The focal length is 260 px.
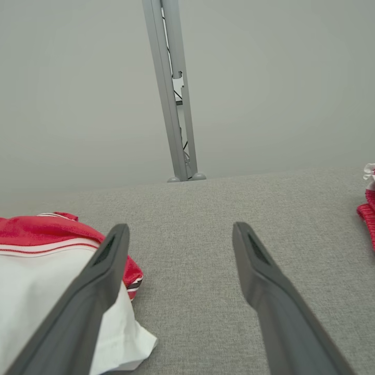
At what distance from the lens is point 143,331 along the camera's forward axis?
175 millimetres

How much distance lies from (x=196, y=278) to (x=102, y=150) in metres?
0.57

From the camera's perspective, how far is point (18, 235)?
19.0cm

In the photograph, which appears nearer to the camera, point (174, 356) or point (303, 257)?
point (174, 356)

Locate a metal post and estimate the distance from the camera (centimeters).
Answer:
[168,94], 63.7 centimeters

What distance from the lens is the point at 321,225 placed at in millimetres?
274

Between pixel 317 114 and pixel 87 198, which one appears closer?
pixel 87 198

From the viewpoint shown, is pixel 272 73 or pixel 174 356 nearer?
pixel 174 356

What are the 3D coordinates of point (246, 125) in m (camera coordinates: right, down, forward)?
(0.145, -0.155, 0.665)

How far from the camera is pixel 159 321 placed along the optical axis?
0.19m

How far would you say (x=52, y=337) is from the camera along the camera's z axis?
0.06m

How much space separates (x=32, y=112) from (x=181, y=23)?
1.399 feet

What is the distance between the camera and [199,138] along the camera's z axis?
0.69 meters

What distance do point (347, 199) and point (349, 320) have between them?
175mm

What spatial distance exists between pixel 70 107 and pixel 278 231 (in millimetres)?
601

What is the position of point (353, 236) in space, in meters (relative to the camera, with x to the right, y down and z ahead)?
(0.162, 0.048, 0.254)

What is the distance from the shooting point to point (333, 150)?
0.69 meters

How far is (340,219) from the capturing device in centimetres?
28.0
